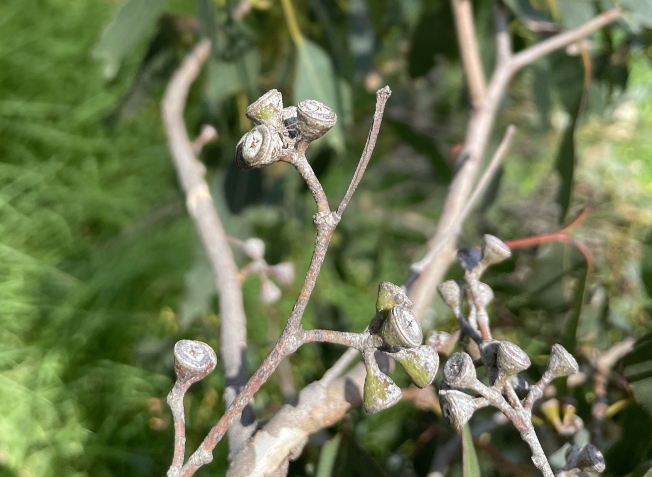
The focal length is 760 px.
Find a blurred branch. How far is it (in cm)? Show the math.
Position in the image: (210, 232)
Edges: (187, 56), (246, 438)
Span in the image = √((246 - 187)² + (438 - 56)²) = 387 px
Real span ≈ 10.8 cm
Depth = focal length · real span / span in the image = 760 · 10.8 / 387 = 21.2 cm
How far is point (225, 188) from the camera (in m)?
0.326
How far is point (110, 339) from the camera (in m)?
0.375
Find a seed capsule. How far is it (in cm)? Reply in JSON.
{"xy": [258, 148], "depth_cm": 11.5}
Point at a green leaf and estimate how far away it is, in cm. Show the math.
Position in the image: (319, 86)
Edges: (303, 38), (341, 152)
Span in the image = √((341 - 303)² + (152 - 38)²) = 120 px
Real span ≈ 4.6 cm
Depth = focal length · real span / span in the image = 760 · 4.6 / 120 = 29.1 cm
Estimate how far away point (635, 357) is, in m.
0.186
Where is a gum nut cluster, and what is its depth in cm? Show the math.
Position in the image: (396, 347)
Edges: (389, 405), (400, 288)
Span in the image = √((400 - 389)² + (405 - 288)²) = 118 px
Real span ≈ 1.9 cm
Depth = focal length · real span / span in the image = 760 · 1.9 / 118 = 12.2 cm
